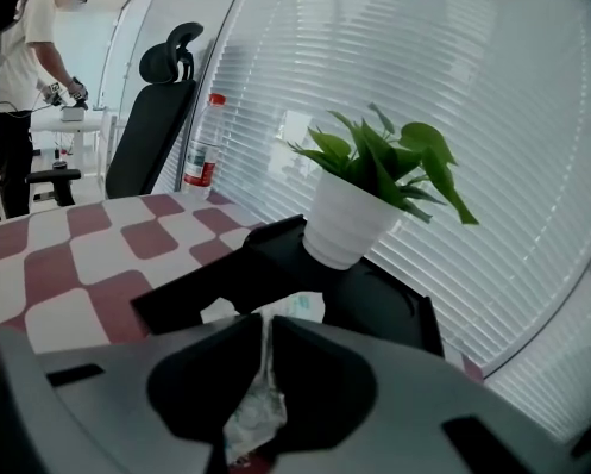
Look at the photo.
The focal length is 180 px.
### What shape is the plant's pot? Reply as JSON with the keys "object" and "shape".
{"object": "plant pot", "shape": "round, tapering towards the base"}

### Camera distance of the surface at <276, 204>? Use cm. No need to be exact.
45 centimetres

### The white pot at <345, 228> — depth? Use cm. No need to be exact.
19 centimetres

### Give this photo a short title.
Gripper at a table by the blinds

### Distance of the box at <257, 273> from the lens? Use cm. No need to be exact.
19 centimetres

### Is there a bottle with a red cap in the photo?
Yes, a clear bottle with a red cap stands on the table.

